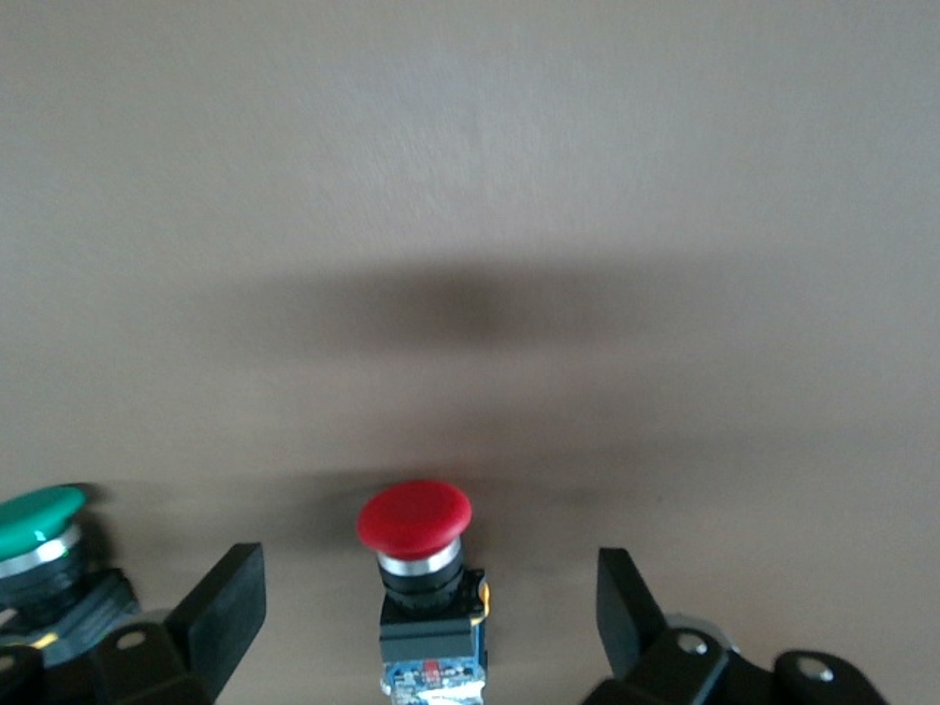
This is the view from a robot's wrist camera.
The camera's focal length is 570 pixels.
remaining stroke from fingertips to the green-capped button at 34,517 - 3 centimeters
remaining stroke from fingertips to the red button at 409,522 - 3 centimeters
the green-capped button at 34,517 side-to-side offset from the jaws - 14 centimeters left
wrist-cam gripper alignment to the red button at 409,522 - 1 centimeter left; 0 centimeters up
